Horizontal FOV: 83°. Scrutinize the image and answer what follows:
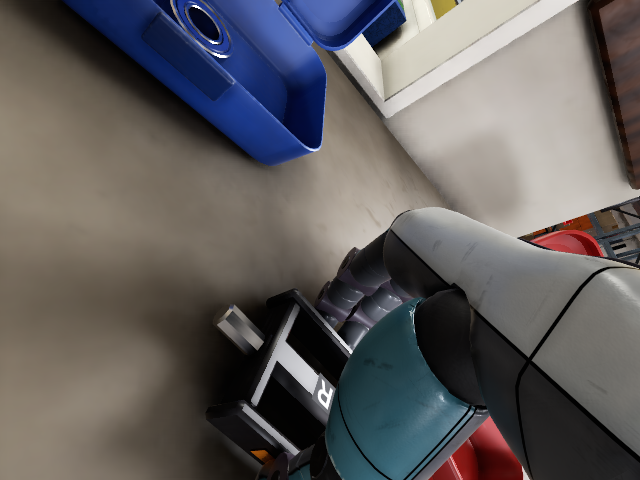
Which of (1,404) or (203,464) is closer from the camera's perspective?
(1,404)

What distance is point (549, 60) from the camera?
0.499 meters

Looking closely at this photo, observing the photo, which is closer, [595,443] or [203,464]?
[595,443]

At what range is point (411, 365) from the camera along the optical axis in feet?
0.299

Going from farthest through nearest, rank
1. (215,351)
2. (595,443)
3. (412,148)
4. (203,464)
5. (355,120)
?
(412,148), (355,120), (215,351), (203,464), (595,443)

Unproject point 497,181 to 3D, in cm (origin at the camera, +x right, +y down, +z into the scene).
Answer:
(33.3, -11.0, 68.1)

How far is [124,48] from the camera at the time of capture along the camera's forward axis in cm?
21.0

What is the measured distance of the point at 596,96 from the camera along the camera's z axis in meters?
0.537

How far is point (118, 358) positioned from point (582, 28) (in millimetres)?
615

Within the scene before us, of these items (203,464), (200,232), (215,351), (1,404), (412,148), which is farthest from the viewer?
(412,148)

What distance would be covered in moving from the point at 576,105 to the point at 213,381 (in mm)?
637

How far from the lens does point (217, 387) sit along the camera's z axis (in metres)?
0.184

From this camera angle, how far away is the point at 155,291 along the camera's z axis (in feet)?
0.578

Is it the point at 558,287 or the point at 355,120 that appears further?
the point at 355,120

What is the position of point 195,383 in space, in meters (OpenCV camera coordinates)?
(-0.060, 0.069, 0.175)

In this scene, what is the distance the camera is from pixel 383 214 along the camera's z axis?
43.4 centimetres

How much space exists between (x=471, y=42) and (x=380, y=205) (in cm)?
25.6

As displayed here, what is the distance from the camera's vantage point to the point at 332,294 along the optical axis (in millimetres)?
217

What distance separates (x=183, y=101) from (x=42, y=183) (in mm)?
111

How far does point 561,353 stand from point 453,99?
22.14 inches

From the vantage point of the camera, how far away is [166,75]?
221mm

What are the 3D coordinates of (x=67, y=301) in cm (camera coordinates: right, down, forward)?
(-10.2, 2.5, 14.6)

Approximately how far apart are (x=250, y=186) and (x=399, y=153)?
0.373 meters
